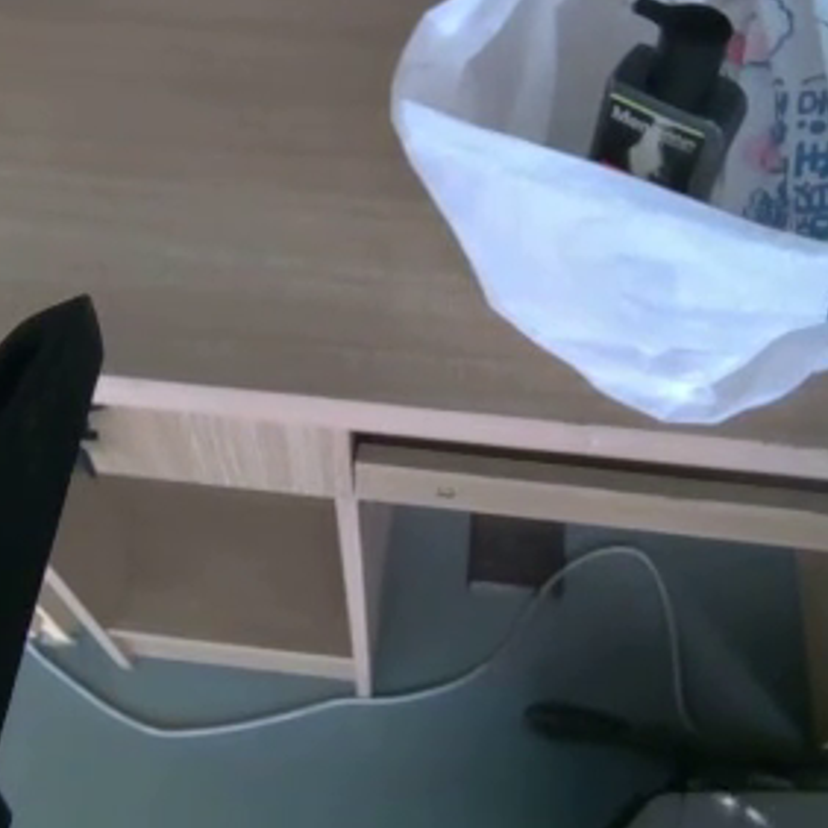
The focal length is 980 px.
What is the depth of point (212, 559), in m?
1.03
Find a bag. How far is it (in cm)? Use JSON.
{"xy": [679, 292], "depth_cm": 41.3}
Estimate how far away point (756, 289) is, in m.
0.41
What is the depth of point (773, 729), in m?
1.06
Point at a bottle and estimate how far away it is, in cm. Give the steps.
Position in the image: (673, 113)
Edge pixels: (615, 71), (743, 116)
Size in pixels = sqrt((743 - 615)^2 + (116 - 71)^2) = 136 px
Real size: about 6.1 cm
Depth = focal length * real size / size in pixels = 980 * 6.1 / 136 = 44.0 cm
